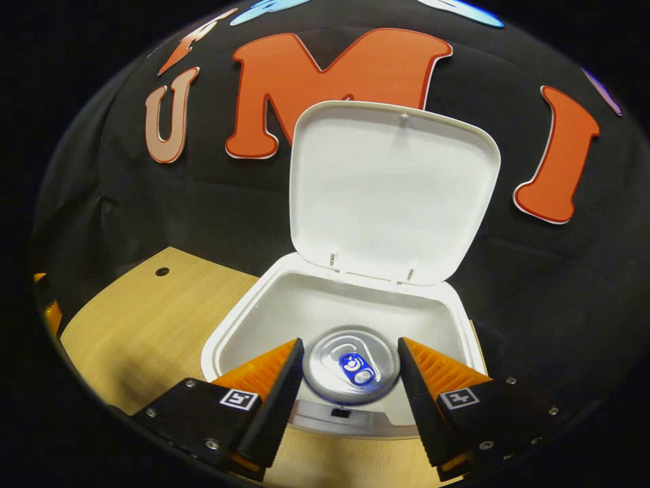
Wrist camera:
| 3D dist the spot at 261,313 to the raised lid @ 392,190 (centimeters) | 17.2 |
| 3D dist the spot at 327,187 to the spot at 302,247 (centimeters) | 8.0 |
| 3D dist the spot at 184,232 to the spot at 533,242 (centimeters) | 88.5 |
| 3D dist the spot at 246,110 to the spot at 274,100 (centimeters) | 5.9 |
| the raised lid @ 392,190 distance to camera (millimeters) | 180 |
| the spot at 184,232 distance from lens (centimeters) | 58.7 |
